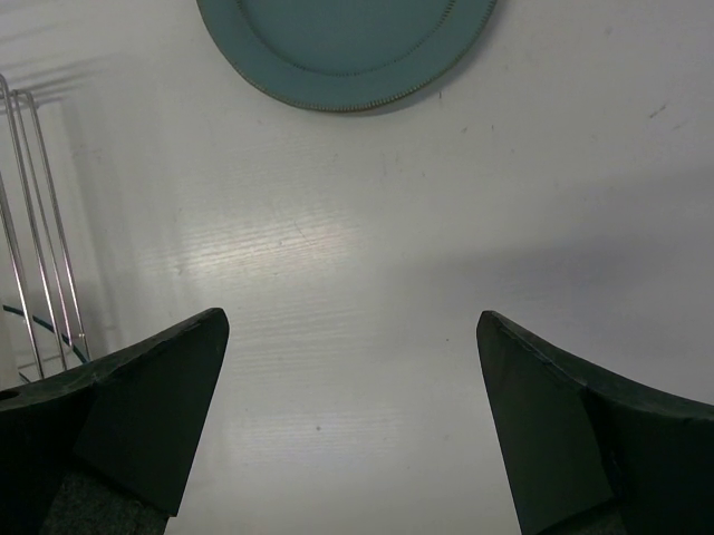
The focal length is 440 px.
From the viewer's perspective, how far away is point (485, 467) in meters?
0.326

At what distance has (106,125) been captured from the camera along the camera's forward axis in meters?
0.347

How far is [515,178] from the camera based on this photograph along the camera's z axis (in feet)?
1.020

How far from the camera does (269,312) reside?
340mm

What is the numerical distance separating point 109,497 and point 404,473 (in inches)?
11.30

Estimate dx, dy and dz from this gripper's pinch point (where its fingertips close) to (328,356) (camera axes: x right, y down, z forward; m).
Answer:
(-0.024, 0.051, 0.187)

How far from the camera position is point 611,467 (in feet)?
0.222

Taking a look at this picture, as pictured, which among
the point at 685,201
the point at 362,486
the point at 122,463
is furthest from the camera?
the point at 362,486

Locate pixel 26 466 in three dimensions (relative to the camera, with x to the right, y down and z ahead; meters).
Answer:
(-0.050, 0.030, 0.064)

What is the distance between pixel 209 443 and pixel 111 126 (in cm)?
26.7

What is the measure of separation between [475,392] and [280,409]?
0.151 m

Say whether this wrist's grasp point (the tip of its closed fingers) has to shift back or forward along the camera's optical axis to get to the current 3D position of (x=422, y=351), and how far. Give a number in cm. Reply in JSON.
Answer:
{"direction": "forward", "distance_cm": 17.8}

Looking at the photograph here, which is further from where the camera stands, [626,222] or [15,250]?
[15,250]

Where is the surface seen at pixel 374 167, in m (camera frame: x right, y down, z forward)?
(0.005, -0.071, 0.323)

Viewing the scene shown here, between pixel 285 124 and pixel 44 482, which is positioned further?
pixel 285 124

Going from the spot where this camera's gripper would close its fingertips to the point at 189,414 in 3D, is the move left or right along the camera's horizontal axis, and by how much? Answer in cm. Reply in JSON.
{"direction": "left", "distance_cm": 4.3}

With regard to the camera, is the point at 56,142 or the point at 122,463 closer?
the point at 122,463

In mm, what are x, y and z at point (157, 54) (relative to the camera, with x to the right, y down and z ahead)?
(-163, -165, 339)

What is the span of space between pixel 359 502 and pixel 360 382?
0.096m

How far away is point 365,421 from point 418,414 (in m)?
0.042

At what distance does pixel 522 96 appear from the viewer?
307 millimetres

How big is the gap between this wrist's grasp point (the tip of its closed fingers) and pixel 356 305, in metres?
0.182

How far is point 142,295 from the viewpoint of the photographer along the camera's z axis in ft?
1.156

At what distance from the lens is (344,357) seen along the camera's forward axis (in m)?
0.335

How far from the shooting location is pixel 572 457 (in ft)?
0.264

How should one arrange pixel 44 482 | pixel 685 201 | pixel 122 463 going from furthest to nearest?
pixel 685 201 → pixel 122 463 → pixel 44 482

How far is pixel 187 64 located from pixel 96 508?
337 millimetres
